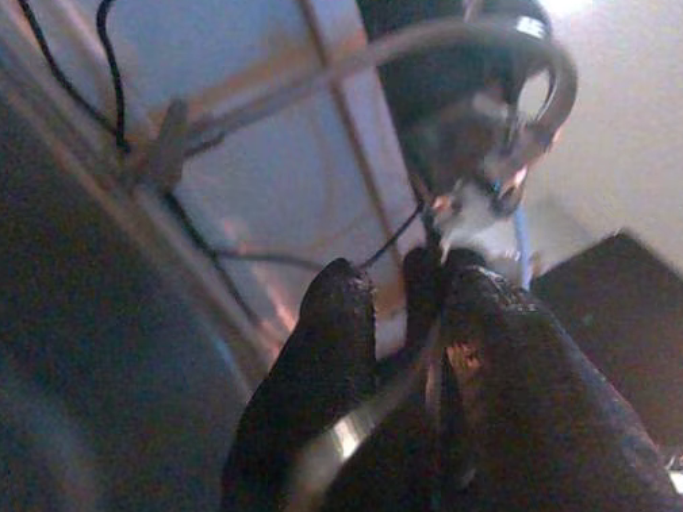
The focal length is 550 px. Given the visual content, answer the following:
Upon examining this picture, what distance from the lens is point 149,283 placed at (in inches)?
17.82

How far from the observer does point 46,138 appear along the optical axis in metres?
0.357

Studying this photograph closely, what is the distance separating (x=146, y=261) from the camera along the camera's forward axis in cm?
44.3

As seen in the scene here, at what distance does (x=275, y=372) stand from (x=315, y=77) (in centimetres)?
40.6

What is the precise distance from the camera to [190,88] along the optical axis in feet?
1.462

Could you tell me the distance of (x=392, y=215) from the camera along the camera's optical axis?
2.054 ft

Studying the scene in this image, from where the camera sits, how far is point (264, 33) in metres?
0.433

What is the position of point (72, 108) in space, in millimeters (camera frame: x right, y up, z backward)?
(-186, 102, -376)

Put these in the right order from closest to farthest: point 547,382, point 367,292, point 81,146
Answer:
1. point 547,382
2. point 367,292
3. point 81,146

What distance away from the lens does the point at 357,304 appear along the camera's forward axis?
0.263 feet

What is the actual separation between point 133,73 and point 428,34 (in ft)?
0.749

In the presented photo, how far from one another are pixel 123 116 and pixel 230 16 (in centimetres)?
11.4

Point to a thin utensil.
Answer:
(341, 441)

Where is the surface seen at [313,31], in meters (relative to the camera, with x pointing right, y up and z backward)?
(-0.024, 0.185, -0.441)

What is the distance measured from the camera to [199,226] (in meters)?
0.539

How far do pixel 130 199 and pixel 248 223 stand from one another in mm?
170

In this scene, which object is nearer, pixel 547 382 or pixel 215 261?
pixel 547 382
